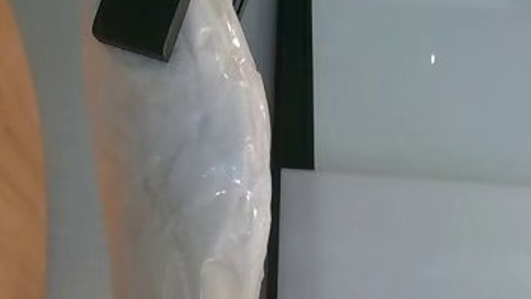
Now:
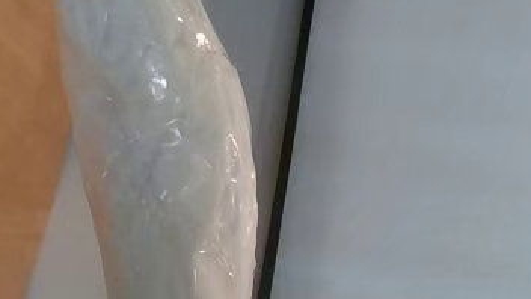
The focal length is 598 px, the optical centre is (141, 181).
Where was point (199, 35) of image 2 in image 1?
moved
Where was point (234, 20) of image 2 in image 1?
hidden
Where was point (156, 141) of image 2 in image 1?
moved
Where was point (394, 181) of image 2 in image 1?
out of view
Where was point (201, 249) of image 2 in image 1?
moved
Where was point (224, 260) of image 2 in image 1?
moved
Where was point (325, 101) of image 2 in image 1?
out of view
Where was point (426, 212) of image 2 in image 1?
out of view
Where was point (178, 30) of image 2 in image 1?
moved
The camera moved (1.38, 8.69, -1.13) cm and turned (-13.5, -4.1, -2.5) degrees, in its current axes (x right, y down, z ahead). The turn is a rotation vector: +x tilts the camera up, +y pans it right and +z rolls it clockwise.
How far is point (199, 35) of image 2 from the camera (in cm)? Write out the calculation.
Match in image 1: it moved, so can't triangulate
Depth ~ 13.6 cm
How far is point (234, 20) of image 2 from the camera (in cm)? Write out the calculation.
Match in image 1: hidden, so can't triangulate
Depth ~ 73.6 cm
